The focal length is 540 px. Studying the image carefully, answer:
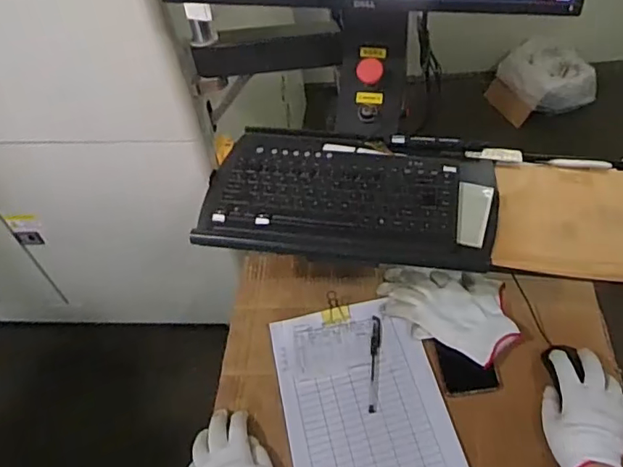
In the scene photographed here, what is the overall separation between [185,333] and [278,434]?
3.056ft

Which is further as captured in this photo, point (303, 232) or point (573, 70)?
point (573, 70)

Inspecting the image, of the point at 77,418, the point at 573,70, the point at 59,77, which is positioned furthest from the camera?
the point at 573,70

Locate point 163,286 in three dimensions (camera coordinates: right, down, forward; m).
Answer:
(-0.386, 0.141, 1.460)

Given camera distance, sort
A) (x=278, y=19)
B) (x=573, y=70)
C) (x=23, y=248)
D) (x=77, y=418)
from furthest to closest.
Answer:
(x=573, y=70), (x=77, y=418), (x=23, y=248), (x=278, y=19)

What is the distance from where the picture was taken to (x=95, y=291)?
55.76 inches

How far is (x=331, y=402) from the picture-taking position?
734mm

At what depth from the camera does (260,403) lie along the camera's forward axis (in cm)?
75.3

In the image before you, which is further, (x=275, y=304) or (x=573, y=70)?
(x=573, y=70)

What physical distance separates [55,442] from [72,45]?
110.0 cm

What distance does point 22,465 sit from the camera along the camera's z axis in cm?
157.0

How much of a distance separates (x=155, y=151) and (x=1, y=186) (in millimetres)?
326

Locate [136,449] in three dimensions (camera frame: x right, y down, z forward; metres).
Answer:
(-0.496, 0.620, 1.591)

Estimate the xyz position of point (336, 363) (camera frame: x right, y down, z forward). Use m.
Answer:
(0.036, 0.187, 0.771)

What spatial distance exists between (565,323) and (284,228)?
1.424 ft

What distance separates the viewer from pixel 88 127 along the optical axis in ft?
4.035

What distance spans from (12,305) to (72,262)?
1.102 ft

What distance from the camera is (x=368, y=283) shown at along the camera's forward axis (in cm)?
86.3

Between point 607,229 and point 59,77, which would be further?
point 59,77

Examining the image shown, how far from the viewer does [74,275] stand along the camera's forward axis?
1373mm

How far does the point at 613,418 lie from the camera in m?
0.622

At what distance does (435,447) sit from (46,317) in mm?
1235

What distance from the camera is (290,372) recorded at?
0.769 m
